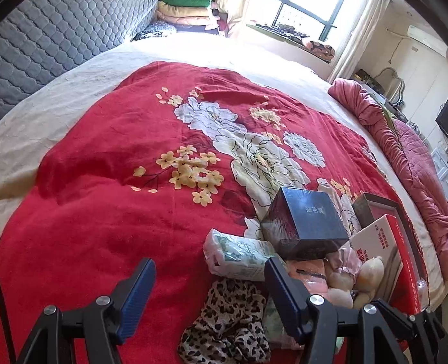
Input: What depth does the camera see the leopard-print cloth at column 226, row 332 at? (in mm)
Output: The camera is 135 mm from the leopard-print cloth at column 226, row 332.
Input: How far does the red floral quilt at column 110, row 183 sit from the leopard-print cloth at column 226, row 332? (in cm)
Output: About 20.9 cm.
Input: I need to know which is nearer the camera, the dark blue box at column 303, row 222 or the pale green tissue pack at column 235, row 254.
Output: Should be the pale green tissue pack.
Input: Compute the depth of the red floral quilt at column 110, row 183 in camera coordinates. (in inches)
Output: Somewhere near 8.4 in.
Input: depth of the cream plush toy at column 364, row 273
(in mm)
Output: Maybe 165 mm.
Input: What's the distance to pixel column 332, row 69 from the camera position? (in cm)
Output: That's 239.1 cm.
